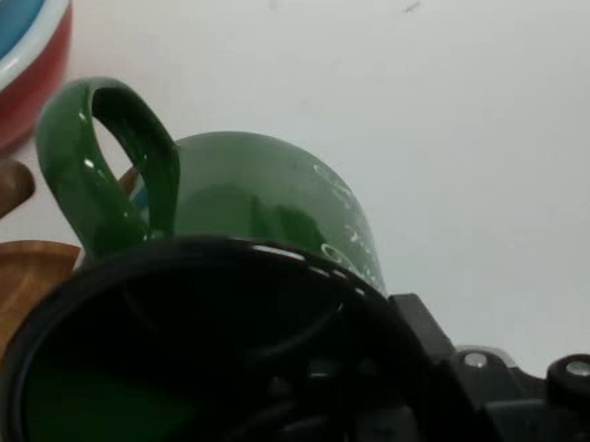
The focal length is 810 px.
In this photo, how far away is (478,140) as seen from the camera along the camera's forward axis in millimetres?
366

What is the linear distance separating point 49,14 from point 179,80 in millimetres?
90

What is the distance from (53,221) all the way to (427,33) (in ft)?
0.639

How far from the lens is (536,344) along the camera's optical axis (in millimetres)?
323

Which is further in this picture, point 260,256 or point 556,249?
point 556,249

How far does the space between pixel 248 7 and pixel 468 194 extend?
0.475 ft

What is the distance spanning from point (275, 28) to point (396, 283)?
144mm

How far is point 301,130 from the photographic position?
372mm

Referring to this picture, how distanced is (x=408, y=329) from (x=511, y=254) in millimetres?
193

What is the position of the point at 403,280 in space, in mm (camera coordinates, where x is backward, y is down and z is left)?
(-336, 25, -44)

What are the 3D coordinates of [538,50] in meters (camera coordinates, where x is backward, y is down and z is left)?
(-0.387, -0.079, -0.112)

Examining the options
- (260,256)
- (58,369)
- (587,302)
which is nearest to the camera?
(260,256)

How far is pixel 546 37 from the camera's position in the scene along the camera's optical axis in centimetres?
39.1

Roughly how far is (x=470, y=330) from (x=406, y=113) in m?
0.105

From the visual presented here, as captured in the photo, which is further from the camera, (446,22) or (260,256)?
(446,22)

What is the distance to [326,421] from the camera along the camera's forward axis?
0.138 meters

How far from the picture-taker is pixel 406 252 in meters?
0.342

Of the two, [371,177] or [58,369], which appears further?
[371,177]

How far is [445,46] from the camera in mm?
390

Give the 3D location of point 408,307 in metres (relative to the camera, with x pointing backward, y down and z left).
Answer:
(-0.186, 0.020, -0.026)

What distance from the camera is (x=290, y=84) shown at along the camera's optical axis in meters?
0.383

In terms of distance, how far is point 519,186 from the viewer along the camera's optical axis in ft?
1.164

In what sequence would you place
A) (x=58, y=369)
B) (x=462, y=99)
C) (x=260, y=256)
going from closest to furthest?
(x=260, y=256) → (x=58, y=369) → (x=462, y=99)
